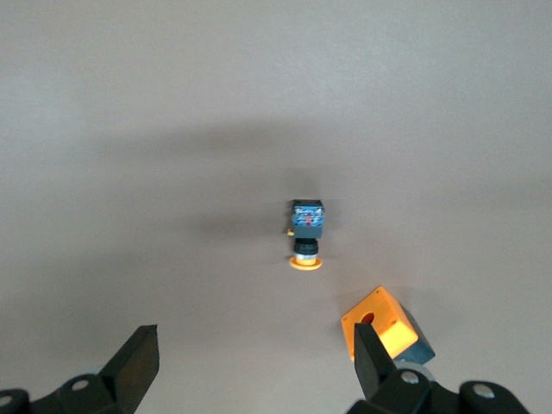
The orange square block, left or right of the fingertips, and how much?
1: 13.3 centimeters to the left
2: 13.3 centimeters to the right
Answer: 2
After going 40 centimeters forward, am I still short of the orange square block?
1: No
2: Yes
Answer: 1
